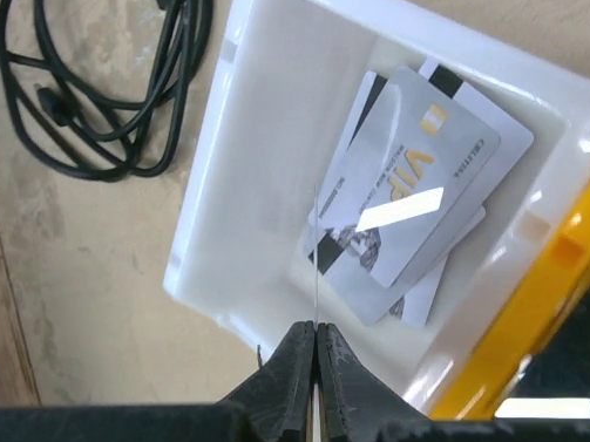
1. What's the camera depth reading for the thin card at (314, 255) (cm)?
25.8 centimetres.
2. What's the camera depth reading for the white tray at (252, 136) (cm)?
19.6 centimetres.
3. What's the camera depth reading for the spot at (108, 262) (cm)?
39.8 centimetres.
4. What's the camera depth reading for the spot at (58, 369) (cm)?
49.5 centimetres.
